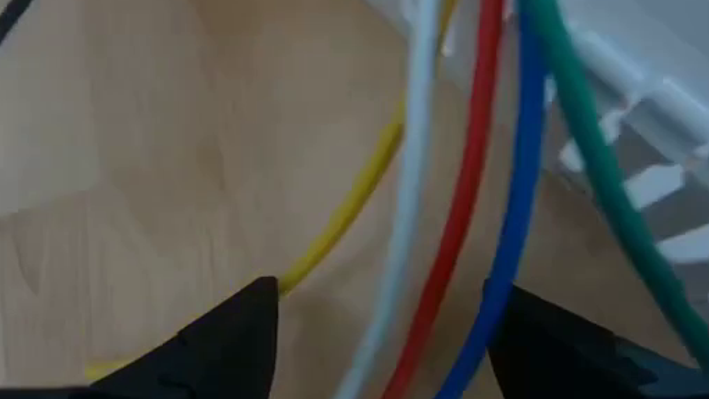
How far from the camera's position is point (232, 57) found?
161 mm

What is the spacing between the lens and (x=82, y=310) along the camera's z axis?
145 millimetres

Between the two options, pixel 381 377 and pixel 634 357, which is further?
pixel 381 377

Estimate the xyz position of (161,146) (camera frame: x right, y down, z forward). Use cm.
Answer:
(-6.8, -1.9, 15.6)

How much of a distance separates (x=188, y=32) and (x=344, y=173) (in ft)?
0.276

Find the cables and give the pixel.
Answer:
(448, 249)

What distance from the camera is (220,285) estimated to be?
139 mm

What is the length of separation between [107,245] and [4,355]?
52 mm

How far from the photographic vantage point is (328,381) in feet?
0.409

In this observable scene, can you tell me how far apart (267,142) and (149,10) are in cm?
7.9

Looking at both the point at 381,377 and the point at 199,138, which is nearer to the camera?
the point at 381,377

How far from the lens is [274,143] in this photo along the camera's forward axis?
0.148 m

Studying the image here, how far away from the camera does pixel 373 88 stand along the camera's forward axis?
0.482 feet

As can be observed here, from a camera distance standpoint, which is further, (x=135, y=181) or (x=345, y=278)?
(x=135, y=181)

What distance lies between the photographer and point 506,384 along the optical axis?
9.0cm

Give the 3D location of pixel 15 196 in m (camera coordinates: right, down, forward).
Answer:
(-0.127, -0.001, 0.162)

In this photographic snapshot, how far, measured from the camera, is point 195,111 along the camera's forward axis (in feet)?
0.517

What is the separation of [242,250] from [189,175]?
34 millimetres
